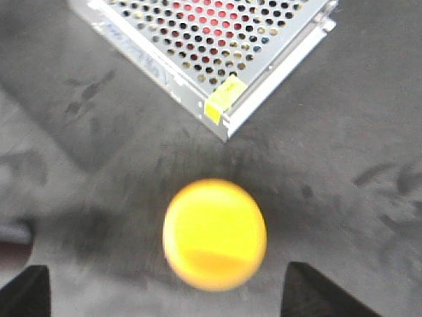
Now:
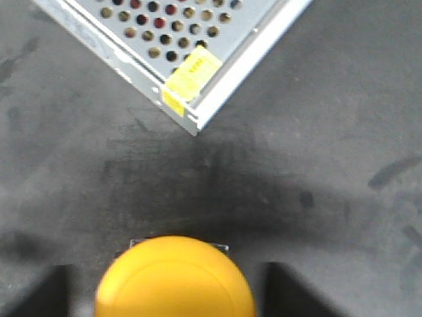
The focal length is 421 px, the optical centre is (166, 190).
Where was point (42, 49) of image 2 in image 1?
[118, 78]
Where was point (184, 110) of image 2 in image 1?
[221, 117]
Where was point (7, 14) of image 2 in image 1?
[95, 54]
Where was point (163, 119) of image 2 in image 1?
[202, 129]
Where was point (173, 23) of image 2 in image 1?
[215, 60]
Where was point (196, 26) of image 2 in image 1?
[230, 63]
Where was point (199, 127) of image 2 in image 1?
[228, 135]
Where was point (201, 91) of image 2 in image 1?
[232, 105]
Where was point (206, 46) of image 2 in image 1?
[237, 75]
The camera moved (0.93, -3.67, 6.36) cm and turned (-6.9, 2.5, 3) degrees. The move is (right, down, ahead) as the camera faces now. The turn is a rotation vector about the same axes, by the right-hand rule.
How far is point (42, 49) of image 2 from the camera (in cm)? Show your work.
In image 1: (118, 78)
Lens distortion: small
Corrected for the turn = (118, 78) rotated by (6.9, -2.5, -3) degrees = (89, 24)
Shift in x = 89 - 42 = 47 px
Pixels from centre = 89 - 166 = -77 px
Depth = (focal length × move right - pixels from centre × move ahead) / shift = (421 × 0.93 - (-77) × 6.36) / 47 = (391.53 - (-489.72)) / 47 = 881.25 / 47 = 18.8 cm
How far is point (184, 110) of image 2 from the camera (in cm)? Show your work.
In image 1: (221, 117)
Lens distortion: small
Corrected for the turn = (221, 117) rotated by (6.9, -2.5, -3) degrees = (198, 61)
Shift in y = 61 - 110 = -49 px
Pixels from centre = 61 - 190 = -129 px
Depth = (focal length × move down - pixels from centre × move ahead) / shift = (421 × (-3.67) - (-129) × 6.36) / (-49) = (-1545.07 - (-820.44)) / (-49) = -724.63 / (-49) = 14.8 cm
